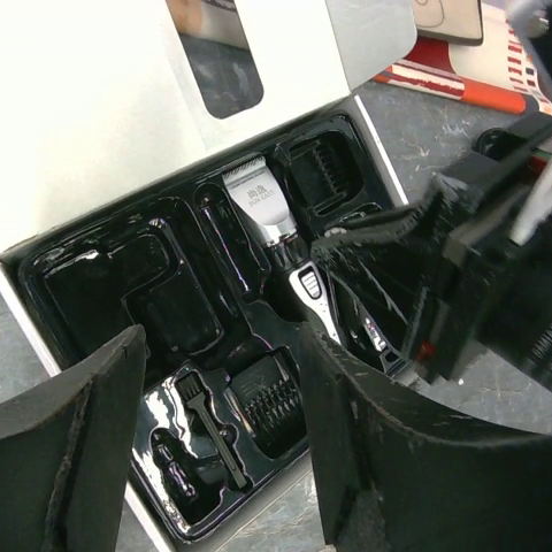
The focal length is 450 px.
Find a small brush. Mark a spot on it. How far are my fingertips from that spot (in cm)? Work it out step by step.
Where the fingertips would meet: pixel (220, 334), depth ≈ 14.9 cm
Small brush: pixel (190, 388), depth ≈ 27.2 cm
Forward = object depth − fingertip depth = 27.2 − 14.9 = 12.3 cm
Right of the fingertips ≈ -2.0 cm
Down from the fingertips ≈ 4.8 cm
Straight-line distance = √(forward² + right² + down²) = √(12.3² + (-2.0)² + 4.8²) = 13.4 cm
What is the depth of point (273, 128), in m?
0.297
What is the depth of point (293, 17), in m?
0.292
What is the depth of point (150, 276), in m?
0.306
